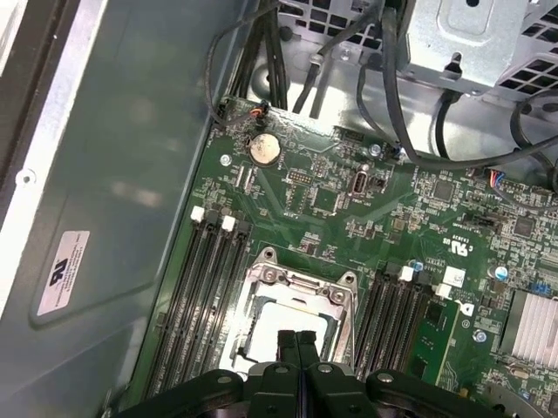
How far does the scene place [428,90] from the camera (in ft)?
0.816

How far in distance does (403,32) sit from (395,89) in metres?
0.026

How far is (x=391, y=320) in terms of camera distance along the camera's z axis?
8.82 inches

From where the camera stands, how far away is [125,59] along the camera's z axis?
114mm

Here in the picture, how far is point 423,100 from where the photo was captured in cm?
24.8

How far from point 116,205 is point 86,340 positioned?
66mm

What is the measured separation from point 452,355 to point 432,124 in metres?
0.159

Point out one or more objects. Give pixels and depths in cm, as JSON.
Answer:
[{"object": "green board", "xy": [349, 210], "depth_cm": 23.1}]

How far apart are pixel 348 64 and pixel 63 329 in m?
0.236

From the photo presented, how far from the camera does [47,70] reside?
0.281 feet

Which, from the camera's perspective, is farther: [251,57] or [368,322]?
[251,57]

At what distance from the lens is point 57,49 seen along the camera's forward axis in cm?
8.6

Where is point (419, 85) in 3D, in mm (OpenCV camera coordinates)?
(104, -92, 249)

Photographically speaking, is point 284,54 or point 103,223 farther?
point 284,54

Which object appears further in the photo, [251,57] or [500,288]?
[251,57]

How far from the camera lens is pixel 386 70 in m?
0.170

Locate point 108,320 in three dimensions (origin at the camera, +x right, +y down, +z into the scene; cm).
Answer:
(-8.5, 5.5, 17.3)

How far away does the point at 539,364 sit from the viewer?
0.223 meters
